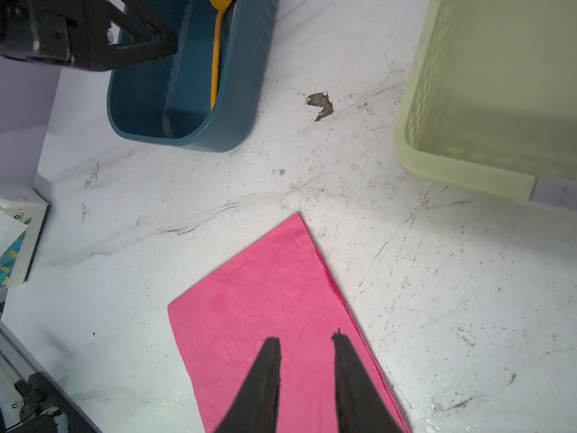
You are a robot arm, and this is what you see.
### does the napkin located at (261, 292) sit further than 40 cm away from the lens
No.

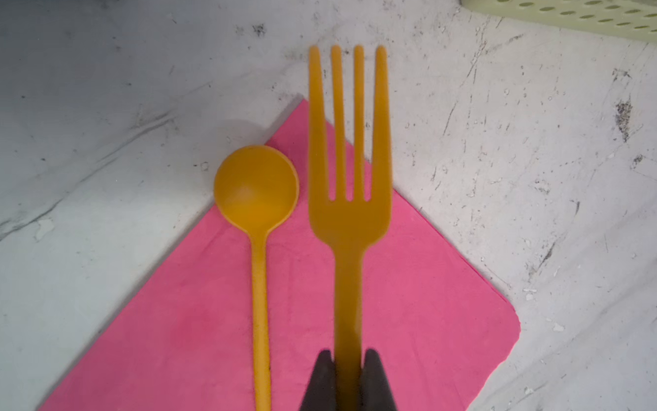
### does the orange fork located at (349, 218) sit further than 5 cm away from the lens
Yes.

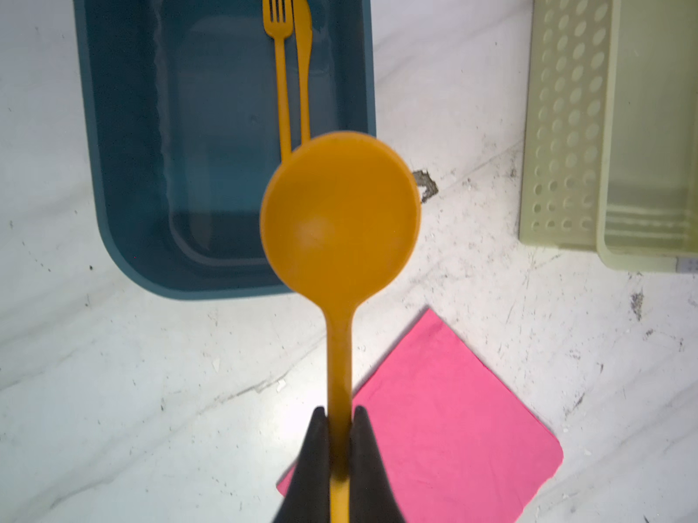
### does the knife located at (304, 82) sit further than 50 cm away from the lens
No.

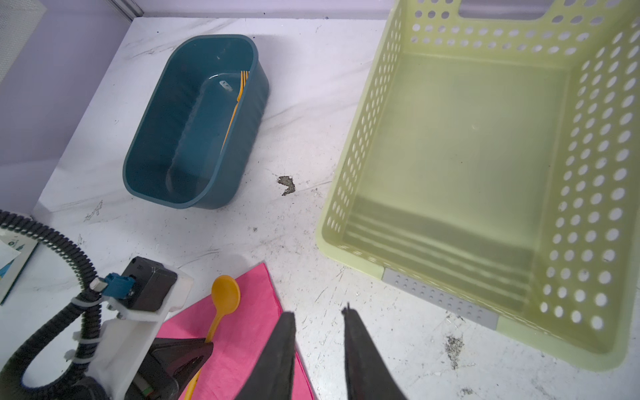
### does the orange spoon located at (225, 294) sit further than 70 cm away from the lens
No.

